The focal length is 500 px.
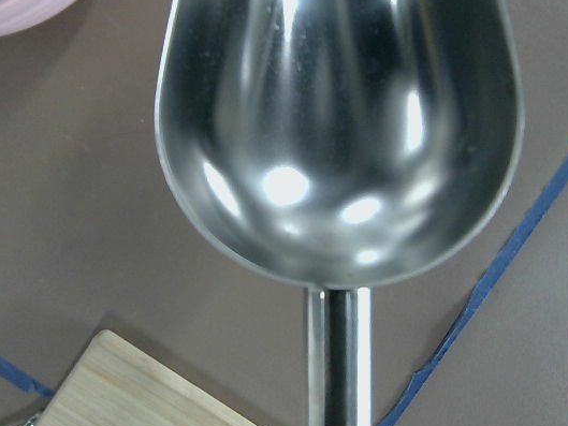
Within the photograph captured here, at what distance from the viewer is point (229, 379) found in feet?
1.034

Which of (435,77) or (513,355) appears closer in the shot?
(435,77)

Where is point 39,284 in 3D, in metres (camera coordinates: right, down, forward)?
(-0.150, 0.044, 0.309)

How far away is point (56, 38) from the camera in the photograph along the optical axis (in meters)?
0.299

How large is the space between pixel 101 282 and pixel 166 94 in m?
0.196

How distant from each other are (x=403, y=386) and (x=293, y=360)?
0.072 metres

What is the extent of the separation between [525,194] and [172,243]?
0.223 m

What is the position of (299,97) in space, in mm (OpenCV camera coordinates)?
(4, -32, 134)

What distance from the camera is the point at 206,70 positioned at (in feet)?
0.464

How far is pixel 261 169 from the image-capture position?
0.135m

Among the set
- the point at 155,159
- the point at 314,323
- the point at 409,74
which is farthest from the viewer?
the point at 155,159

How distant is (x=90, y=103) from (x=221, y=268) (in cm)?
12.9

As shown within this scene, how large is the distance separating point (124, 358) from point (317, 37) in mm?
235

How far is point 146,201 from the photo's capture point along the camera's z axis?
30.7 centimetres

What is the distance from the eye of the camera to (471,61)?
0.474 ft

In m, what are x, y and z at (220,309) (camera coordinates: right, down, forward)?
(-0.039, 0.060, 0.312)

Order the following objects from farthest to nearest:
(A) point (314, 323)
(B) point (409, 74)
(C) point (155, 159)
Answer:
(C) point (155, 159) → (B) point (409, 74) → (A) point (314, 323)

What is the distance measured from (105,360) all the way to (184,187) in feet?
0.640

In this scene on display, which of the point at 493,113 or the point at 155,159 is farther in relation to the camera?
the point at 155,159

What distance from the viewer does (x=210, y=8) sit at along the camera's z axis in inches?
5.62

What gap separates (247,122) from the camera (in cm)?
13.7

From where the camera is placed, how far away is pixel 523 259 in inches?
12.34

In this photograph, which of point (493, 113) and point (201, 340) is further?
point (201, 340)
